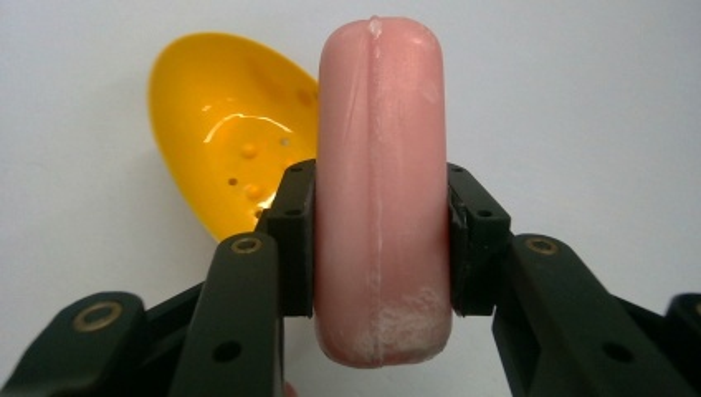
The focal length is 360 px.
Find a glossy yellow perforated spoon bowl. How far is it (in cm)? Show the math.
Location: (232, 95)
Endpoints: (175, 178), (279, 55)
Size in the image = sqrt((279 - 175)^2 + (178 - 55)^2) = 161 px
True size ≈ 7.0 cm
Distance from the camera = focal length * true size / size in the image = 360 * 7.0 / 161 = 15.7 cm
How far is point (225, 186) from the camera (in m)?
0.165
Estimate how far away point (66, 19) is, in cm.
20.3
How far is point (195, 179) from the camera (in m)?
0.149
